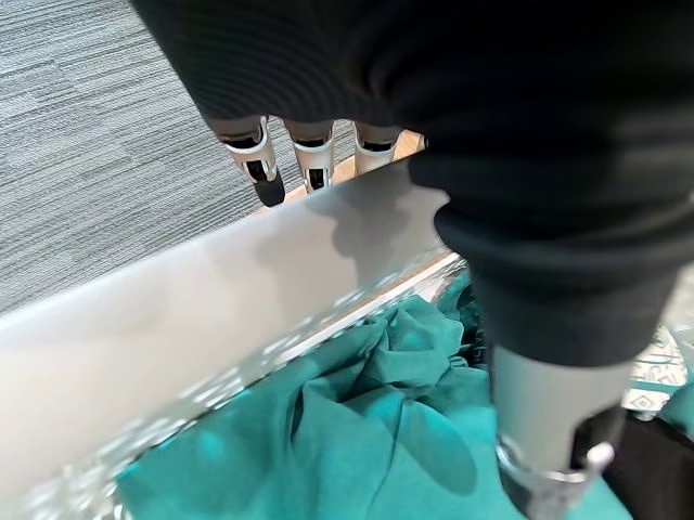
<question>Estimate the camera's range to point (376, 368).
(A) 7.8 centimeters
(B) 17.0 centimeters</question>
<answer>B</answer>
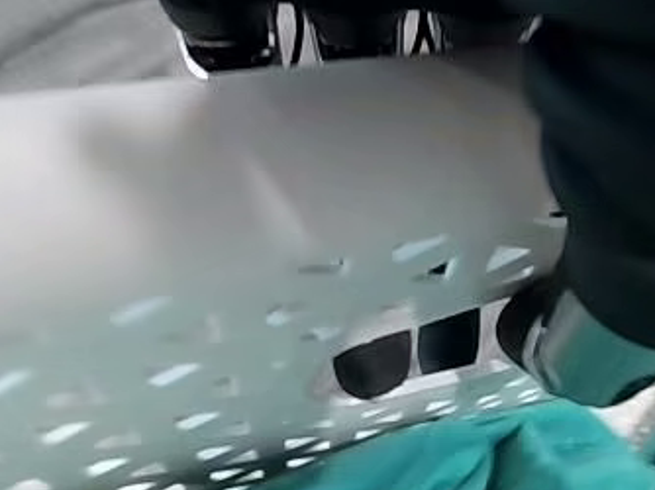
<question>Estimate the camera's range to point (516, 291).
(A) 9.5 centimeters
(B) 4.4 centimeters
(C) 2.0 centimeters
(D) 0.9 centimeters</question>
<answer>A</answer>
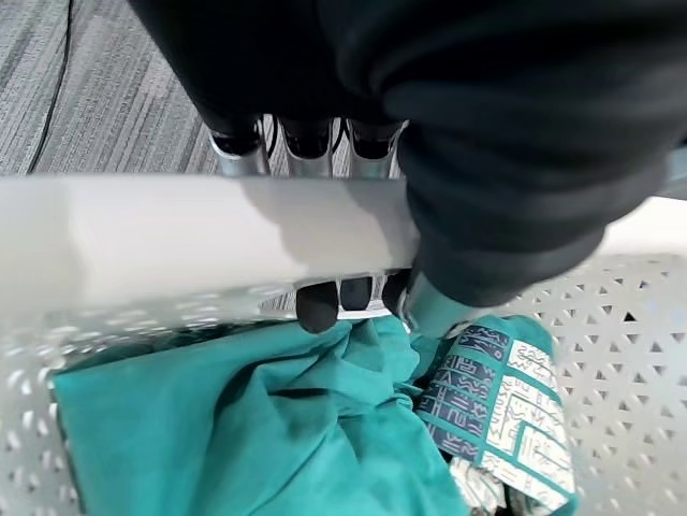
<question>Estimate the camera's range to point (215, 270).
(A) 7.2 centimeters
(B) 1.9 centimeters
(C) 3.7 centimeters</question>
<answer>A</answer>
